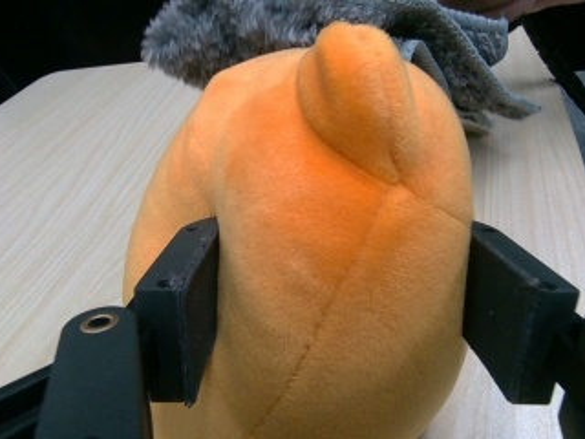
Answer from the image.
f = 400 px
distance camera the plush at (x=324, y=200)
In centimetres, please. 7.4cm.
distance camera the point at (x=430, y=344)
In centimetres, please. 8.0cm.
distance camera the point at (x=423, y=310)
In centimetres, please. 7.7cm.
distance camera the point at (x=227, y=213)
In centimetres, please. 8.4cm.
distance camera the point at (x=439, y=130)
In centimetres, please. 7.9cm.
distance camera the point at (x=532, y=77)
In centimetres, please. 28.7cm.
